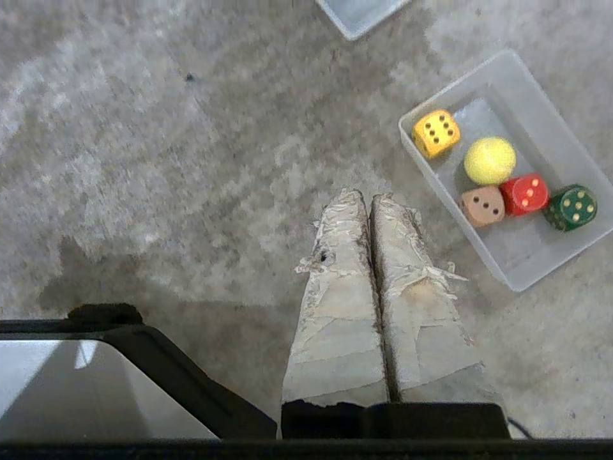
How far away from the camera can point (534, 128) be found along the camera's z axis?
1.815 ft

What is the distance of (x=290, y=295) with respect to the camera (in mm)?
599

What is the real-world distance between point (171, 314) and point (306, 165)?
0.295 metres

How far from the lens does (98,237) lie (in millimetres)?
638

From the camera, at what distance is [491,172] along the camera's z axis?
0.524 m

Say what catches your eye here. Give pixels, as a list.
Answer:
- small clear plastic box [586,159]

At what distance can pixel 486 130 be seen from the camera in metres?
0.580

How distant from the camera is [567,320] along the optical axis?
0.558m

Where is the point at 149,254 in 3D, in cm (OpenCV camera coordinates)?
(-23.3, 3.7, 62.7)

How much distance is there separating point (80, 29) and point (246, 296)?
49.1cm

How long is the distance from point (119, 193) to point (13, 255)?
0.192 metres

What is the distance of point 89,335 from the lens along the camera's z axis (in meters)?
0.368

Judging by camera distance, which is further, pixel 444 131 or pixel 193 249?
pixel 193 249

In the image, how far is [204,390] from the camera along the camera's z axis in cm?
40.7

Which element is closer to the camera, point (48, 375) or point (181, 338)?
point (48, 375)

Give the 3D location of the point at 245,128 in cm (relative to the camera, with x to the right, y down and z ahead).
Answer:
(-9.1, -15.2, 62.1)

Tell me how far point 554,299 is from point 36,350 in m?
0.618

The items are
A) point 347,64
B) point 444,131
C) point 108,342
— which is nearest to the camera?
point 108,342
